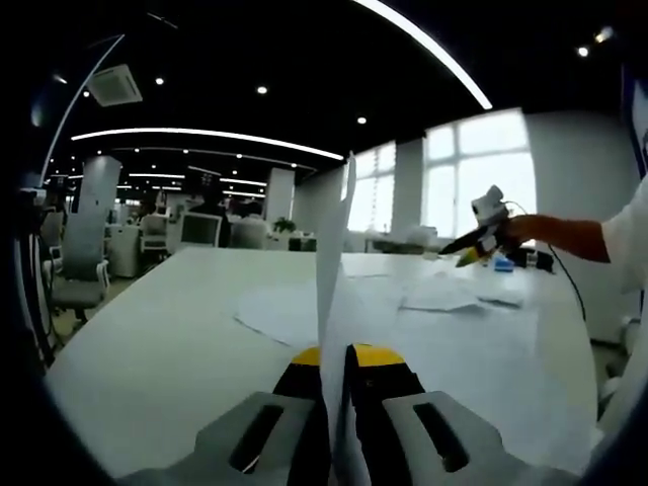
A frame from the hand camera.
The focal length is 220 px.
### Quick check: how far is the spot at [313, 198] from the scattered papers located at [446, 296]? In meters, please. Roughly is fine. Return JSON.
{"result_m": 6.16}

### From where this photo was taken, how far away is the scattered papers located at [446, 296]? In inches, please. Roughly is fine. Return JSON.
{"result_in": 17}

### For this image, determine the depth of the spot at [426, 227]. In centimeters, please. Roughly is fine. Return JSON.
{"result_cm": 260}

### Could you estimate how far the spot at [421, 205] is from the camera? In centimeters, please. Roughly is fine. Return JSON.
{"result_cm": 307}

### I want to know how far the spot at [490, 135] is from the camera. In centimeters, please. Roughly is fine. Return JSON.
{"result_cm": 208}

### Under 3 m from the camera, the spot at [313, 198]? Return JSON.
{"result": false}

